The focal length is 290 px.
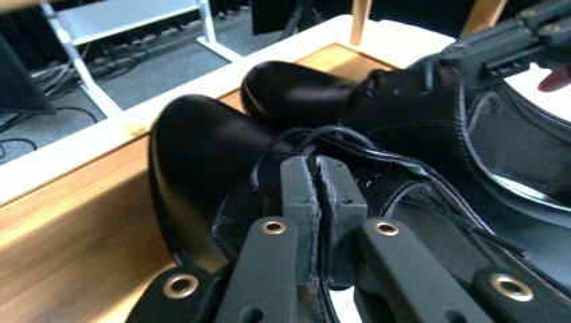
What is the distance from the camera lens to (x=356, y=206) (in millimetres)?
78

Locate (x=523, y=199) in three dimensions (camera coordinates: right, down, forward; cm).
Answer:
(10.5, 1.7, 12.8)

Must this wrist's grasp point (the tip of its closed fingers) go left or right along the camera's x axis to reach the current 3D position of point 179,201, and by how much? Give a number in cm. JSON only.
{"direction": "left", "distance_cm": 7.2}

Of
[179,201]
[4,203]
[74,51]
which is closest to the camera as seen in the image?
[179,201]

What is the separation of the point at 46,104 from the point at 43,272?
143.9cm

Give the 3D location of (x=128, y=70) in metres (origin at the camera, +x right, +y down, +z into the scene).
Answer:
(-0.985, -0.572, 1.822)

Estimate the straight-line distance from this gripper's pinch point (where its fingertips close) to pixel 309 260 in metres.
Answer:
0.038

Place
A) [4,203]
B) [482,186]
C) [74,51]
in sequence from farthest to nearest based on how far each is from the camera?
[74,51]
[4,203]
[482,186]

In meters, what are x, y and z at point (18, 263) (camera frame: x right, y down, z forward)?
(-0.181, 0.069, 0.197)

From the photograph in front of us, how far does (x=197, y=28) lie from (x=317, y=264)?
244.5 centimetres

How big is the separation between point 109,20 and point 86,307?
1.851m

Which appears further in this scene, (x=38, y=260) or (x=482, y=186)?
(x=38, y=260)

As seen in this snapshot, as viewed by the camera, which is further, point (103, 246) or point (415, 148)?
point (103, 246)

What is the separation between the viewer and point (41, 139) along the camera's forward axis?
4.663 ft

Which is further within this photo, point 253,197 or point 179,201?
point 179,201

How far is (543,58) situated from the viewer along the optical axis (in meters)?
0.146

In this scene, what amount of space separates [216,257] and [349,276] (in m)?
0.076

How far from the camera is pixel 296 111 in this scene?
21.8 cm

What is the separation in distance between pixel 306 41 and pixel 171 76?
1.582 metres

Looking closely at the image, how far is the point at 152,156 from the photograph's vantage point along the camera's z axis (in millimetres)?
199

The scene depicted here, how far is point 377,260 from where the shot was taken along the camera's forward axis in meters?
0.062

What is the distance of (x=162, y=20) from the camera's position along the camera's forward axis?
2094mm

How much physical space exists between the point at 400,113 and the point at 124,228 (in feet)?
0.665

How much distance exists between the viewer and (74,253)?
0.200 metres

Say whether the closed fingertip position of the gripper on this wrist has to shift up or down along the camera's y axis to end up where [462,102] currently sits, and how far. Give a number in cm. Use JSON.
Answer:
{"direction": "up", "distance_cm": 3.4}

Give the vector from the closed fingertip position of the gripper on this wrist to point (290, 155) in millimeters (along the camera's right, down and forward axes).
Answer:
(-7, -11, 36)

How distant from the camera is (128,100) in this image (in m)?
1.617
